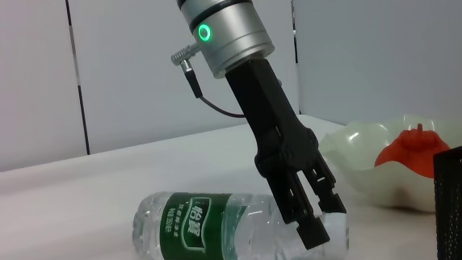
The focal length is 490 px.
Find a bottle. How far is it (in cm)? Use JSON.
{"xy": [182, 229], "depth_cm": 39.1}
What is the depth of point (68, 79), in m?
0.81
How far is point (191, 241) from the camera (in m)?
0.39
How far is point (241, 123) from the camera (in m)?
0.94
